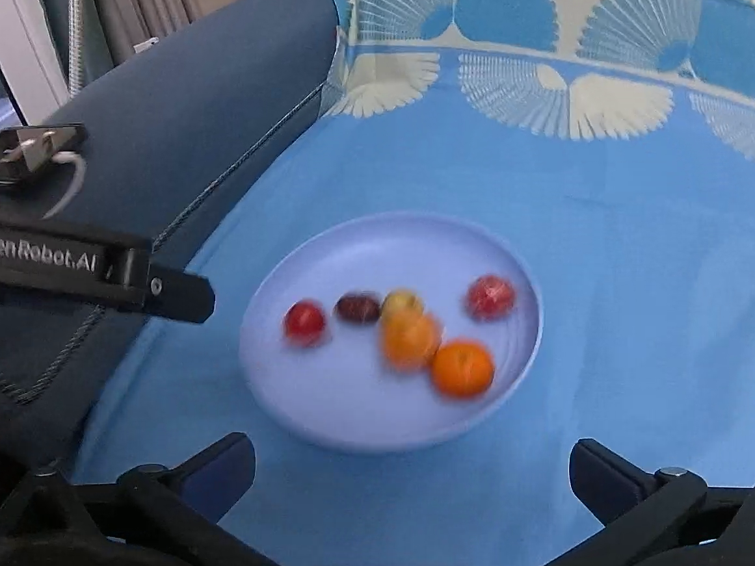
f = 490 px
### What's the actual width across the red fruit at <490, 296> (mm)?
32

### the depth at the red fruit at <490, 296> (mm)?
316

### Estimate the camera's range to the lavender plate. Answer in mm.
303

